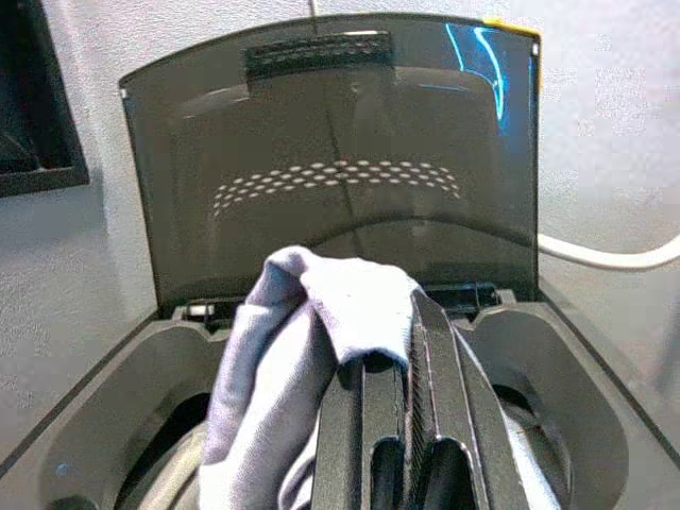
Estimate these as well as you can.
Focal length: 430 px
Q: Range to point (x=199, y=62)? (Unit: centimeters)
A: 42.9cm.
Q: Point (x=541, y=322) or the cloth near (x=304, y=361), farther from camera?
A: Point (x=541, y=322).
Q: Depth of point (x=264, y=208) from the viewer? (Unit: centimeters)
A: 46.6cm.
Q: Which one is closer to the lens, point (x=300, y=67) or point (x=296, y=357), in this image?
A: Point (x=296, y=357).
